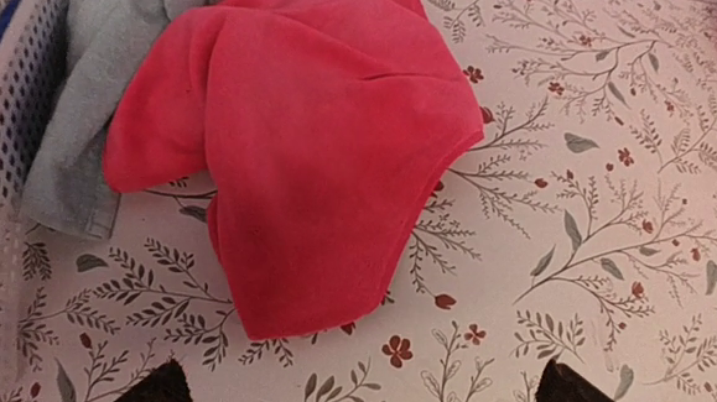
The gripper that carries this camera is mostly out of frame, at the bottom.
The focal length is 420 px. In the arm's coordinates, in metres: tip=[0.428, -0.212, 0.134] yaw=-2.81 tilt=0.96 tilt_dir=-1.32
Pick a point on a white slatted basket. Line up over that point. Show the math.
White slatted basket: pixel (10, 114)
Spot straight below the gripper: (338, 393)
Error right in the picture ≈ -0.202 m
Error up in the picture ≈ 0.123 m
Picture right, in the arm's axes = (cos(yaw), sin(yaw)) = (cos(-2.81), sin(-2.81)) = (-0.946, -0.326)
Picture up, in the arm's axes = (-sin(yaw), cos(yaw)) = (0.326, -0.946)
Move = error right * picture right + error up * picture up = -0.202 * (-0.946, -0.326) + 0.123 * (0.326, -0.946) = (0.231, -0.051) m
Goal = tip + move = (0.428, -0.212) + (0.231, -0.051) = (0.659, -0.263) m
Length of the move = sqrt(0.231^2 + (-0.051)^2) = 0.237 m
Lined up to begin with (within 0.02 m)? 0.237 >= 0.02, so no
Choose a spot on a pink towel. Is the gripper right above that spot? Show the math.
Pink towel: pixel (323, 104)
Spot straight below the gripper: (338, 393)
Error right in the picture ≈ -0.014 m
Error up in the picture ≈ 0.151 m
Picture right, in the arm's axes = (cos(yaw), sin(yaw)) = (cos(-2.81), sin(-2.81)) = (-0.946, -0.326)
Picture up, in the arm's axes = (-sin(yaw), cos(yaw)) = (0.326, -0.946)
Move = error right * picture right + error up * picture up = -0.014 * (-0.946, -0.326) + 0.151 * (0.326, -0.946) = (0.062, -0.138) m
Goal = tip + move = (0.428, -0.212) + (0.062, -0.138) = (0.490, -0.350) m
Length of the move = sqrt(0.062^2 + (-0.138)^2) = 0.151 m
Lined up (within 0.02 m)? 0.151 >= 0.02, so no
